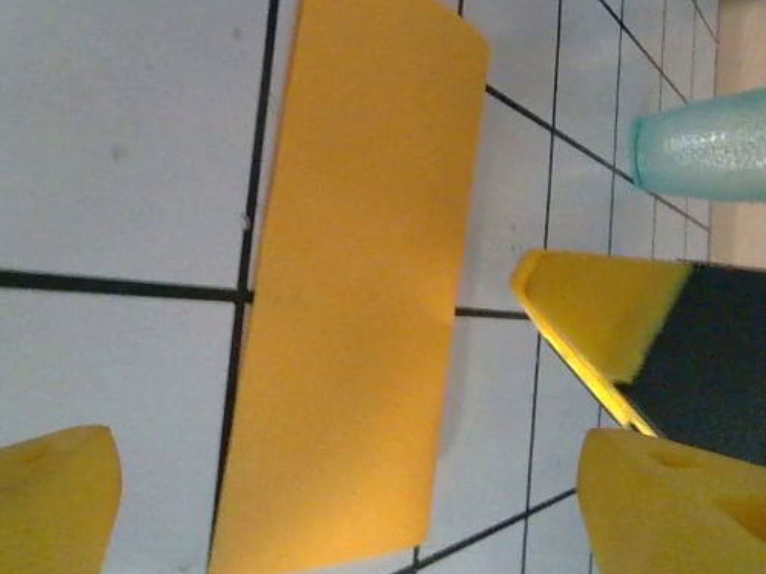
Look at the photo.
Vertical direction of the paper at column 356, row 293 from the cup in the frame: down
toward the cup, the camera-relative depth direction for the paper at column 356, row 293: farther
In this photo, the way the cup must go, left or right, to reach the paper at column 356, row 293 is left.
